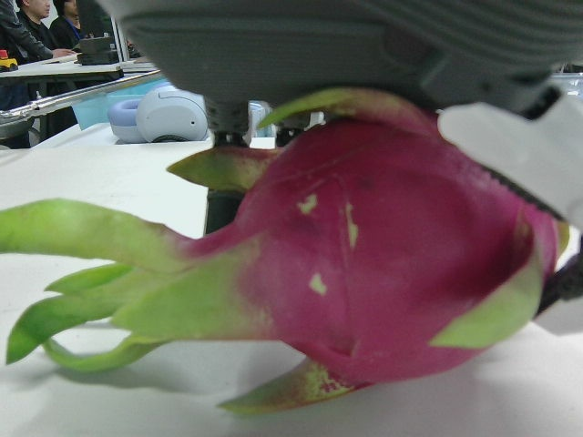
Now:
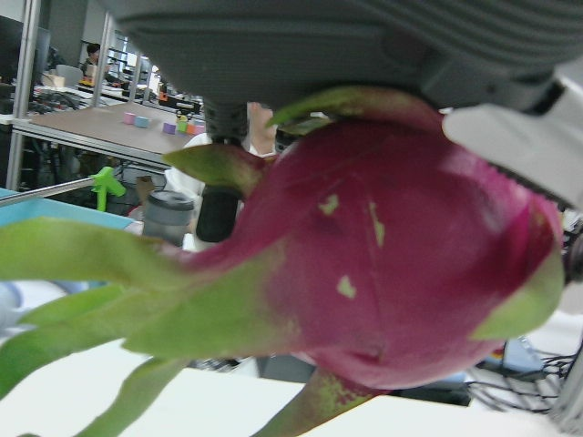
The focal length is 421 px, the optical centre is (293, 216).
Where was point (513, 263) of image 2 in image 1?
moved
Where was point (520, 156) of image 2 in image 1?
moved
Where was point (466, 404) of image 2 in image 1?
out of view
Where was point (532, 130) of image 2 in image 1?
moved
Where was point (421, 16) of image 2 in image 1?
on the gripper
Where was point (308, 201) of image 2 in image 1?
moved
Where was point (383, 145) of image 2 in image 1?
moved
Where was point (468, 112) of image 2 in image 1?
moved
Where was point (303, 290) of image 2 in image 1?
moved
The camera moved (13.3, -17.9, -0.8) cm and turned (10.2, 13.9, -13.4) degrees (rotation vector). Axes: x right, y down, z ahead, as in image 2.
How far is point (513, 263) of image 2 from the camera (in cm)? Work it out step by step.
In image 1: it moved, so can't triangulate
Estimated depth ≈ 9.7 cm
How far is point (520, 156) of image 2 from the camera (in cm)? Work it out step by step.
In image 1: it moved, so can't triangulate
Estimated depth ≈ 8.2 cm
